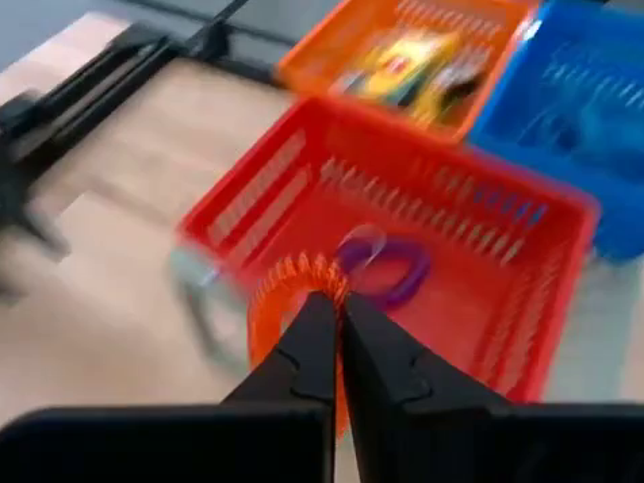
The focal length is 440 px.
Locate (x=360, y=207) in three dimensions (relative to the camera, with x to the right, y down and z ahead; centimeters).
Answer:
(2.3, -2.0, 26.5)

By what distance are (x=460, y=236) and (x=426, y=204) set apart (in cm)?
2.6

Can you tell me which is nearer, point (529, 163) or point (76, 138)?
point (529, 163)

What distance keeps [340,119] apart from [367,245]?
7.1 centimetres

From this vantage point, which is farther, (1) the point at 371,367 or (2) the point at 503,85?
(2) the point at 503,85

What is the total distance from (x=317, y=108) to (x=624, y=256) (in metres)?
0.184

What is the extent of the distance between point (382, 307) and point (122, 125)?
437 millimetres

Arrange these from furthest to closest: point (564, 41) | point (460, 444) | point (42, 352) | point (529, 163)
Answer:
point (42, 352) > point (564, 41) > point (529, 163) > point (460, 444)

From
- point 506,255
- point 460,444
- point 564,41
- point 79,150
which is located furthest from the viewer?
point 79,150

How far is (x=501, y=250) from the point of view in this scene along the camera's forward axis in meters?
0.240

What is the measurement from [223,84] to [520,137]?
402 mm

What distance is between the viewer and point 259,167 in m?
0.218

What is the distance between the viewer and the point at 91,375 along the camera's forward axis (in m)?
0.356

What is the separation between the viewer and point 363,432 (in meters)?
0.082

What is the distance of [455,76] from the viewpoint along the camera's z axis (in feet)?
0.980

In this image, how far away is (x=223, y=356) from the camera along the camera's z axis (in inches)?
14.56

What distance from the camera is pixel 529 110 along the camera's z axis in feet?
0.976

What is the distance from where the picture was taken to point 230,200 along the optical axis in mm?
207

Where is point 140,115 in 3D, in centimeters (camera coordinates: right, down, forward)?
(-22.5, -15.5, 53.1)

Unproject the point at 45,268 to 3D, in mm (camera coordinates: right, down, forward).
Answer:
(-268, 26, 410)

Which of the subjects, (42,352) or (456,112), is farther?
(42,352)

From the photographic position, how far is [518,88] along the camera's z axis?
0.288 metres

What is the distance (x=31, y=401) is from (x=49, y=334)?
57 millimetres
